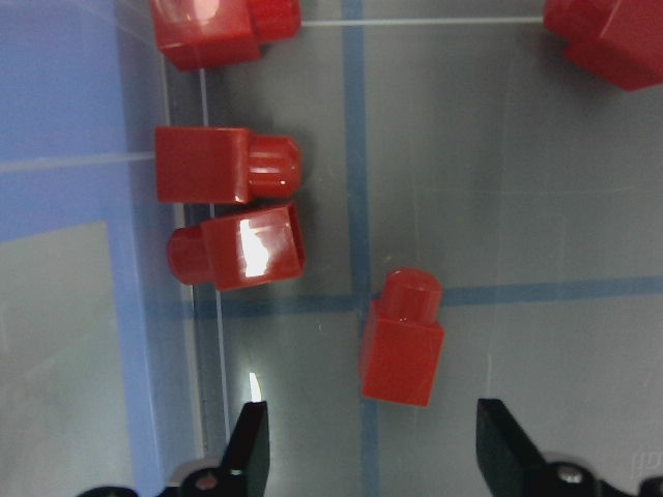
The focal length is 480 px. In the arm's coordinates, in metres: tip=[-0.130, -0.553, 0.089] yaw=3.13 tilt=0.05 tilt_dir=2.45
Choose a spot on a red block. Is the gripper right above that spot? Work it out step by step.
Red block: at (402, 337)
Where the gripper would land: (357, 356)
Gap right in the picture ≈ 0.019 m
Gap up in the picture ≈ 0.012 m
Picture right, in the arm's axes = (cos(yaw), sin(yaw)) = (cos(3.13), sin(3.13)) = (-1.000, 0.012)
Picture up, in the arm's axes = (-sin(yaw), cos(yaw)) = (-0.012, -1.000)
Move = gap right · picture right + gap up · picture up = 0.019 · (-1.000, 0.012) + 0.012 · (-0.012, -1.000) = (-0.019, -0.012) m
New position = tip + move = (-0.130, -0.553) + (-0.019, -0.012) = (-0.149, -0.565) m
Length of the move = √((-0.019)² + (-0.012)²) = 0.022 m
Lined up (within 0.02 m)? 0.022 ≥ 0.02, so no
